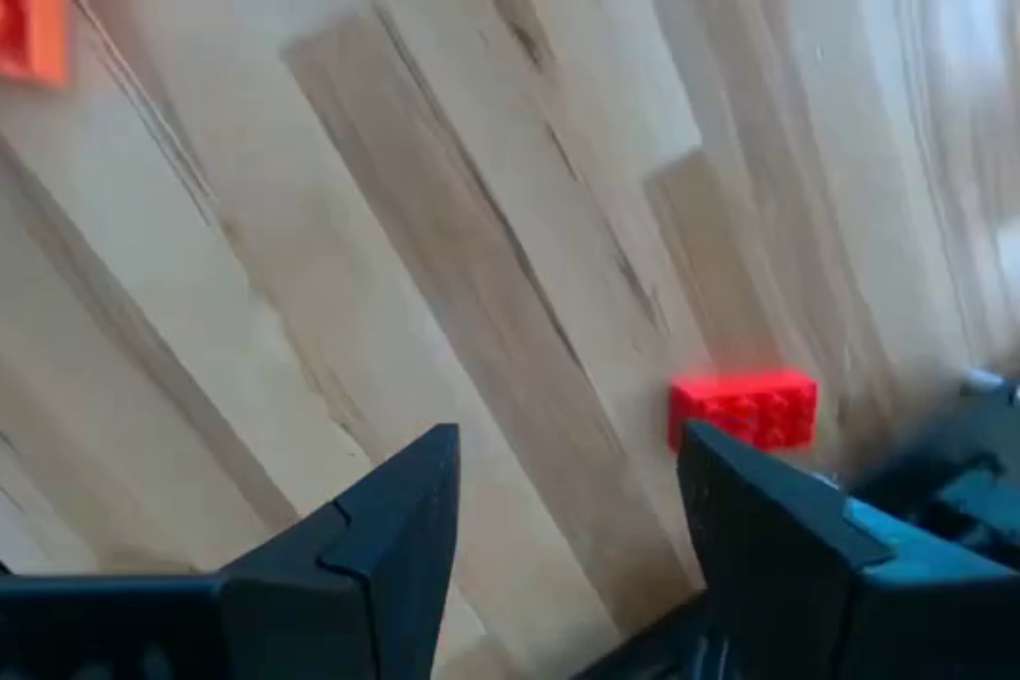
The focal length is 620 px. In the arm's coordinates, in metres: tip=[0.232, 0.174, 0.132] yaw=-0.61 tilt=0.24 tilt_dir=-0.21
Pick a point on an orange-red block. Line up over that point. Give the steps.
Orange-red block: at (760, 407)
Spot straight below the gripper: (467, 294)
Gap right in the image ≈ 0.131 m
Gap up in the image ≈ -0.056 m
Image right, in the arm's axes = (cos(yaw), sin(yaw)) = (cos(-0.61), sin(-0.61)) = (0.820, -0.573)
Image up, in the arm's axes = (-sin(yaw), cos(yaw)) = (0.573, 0.820)
Move = gap right × image right + gap up × image up = 0.131 × (0.820, -0.573) + (-0.056) × (0.573, 0.820) = (0.075, -0.121) m
New position = tip + move = (0.232, 0.174) + (0.075, -0.121) = (0.307, 0.053) m
Length of the move = √(0.075² + (-0.121)²) = 0.142 m
Lined up already (within 0.02 m)? 0.142 ≥ 0.02, so no
